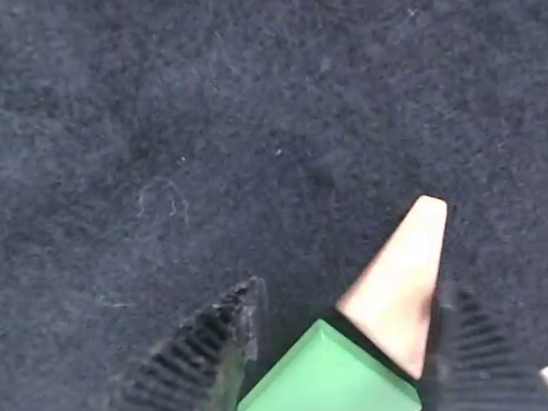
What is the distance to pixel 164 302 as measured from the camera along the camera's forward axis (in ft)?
0.456

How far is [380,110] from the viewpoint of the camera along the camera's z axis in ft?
0.394

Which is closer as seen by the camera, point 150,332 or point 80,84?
point 80,84

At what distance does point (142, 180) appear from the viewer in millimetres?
128

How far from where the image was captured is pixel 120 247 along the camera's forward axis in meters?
0.134

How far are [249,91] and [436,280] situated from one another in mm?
70

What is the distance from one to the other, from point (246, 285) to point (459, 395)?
0.052m

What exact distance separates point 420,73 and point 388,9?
1.7 centimetres

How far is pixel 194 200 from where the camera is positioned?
129mm

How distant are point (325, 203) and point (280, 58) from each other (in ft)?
0.124

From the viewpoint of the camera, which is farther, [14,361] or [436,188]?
[14,361]

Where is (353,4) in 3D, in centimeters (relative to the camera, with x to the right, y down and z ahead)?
(1.8, -4.6, 11.3)

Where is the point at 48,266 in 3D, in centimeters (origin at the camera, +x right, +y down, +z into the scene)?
(-6.0, 1.6, 13.7)

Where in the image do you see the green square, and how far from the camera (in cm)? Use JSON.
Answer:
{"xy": [326, 394], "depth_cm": 12.7}

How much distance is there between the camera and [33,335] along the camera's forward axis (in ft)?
0.473

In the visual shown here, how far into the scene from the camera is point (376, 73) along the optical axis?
0.118m

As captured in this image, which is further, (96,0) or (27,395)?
(27,395)

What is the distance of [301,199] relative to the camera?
0.419 feet
